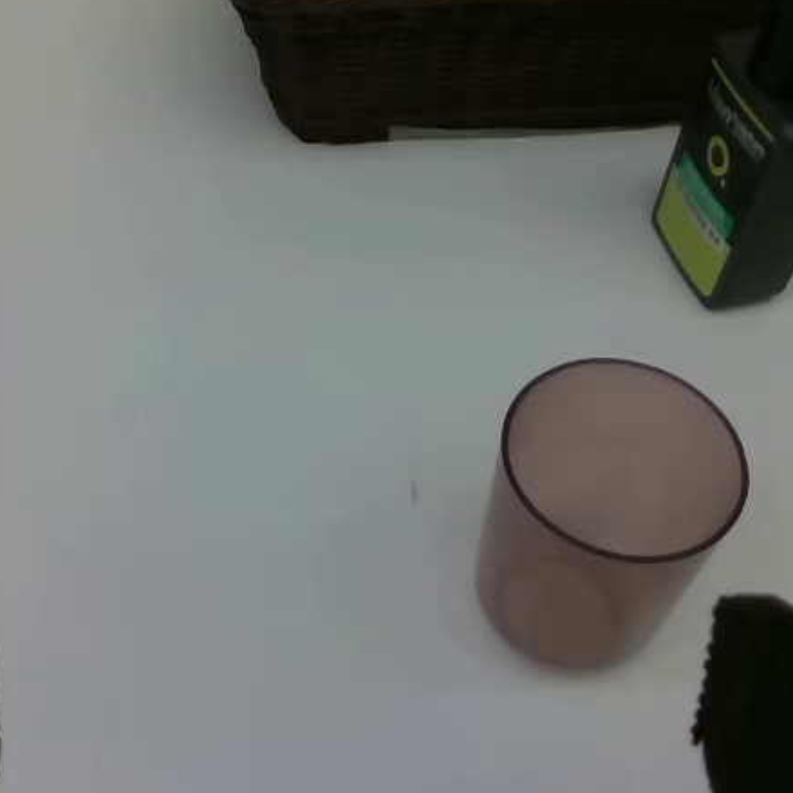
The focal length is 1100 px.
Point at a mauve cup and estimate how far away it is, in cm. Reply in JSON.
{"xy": [622, 472], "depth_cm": 36.0}
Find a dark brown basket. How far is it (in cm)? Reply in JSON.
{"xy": [376, 29], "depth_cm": 47.6}
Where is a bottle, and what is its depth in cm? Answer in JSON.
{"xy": [774, 130], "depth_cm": 39.4}
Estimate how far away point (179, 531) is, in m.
0.400
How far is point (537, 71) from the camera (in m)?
0.505
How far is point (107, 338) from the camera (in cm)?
45.9
